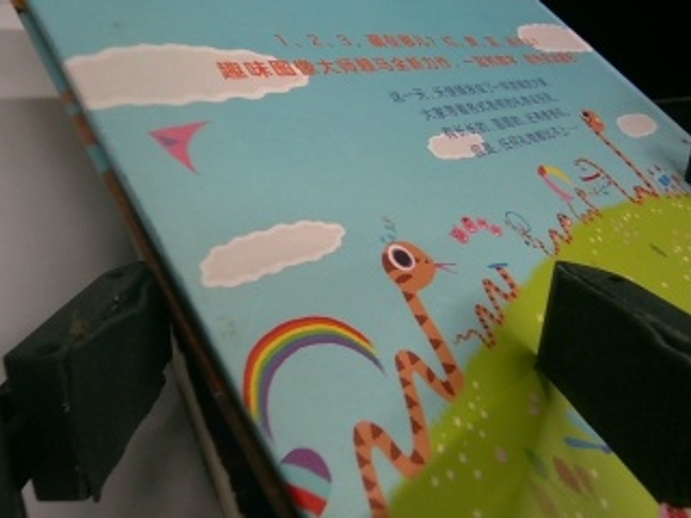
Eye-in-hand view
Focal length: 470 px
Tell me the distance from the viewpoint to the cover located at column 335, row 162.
11.3 centimeters
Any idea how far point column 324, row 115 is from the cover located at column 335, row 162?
2.0 centimeters
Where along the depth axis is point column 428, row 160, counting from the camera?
13.4 centimeters
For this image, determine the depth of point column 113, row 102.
9.2 centimeters
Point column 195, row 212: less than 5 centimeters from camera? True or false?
false
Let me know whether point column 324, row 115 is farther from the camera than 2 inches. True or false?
true
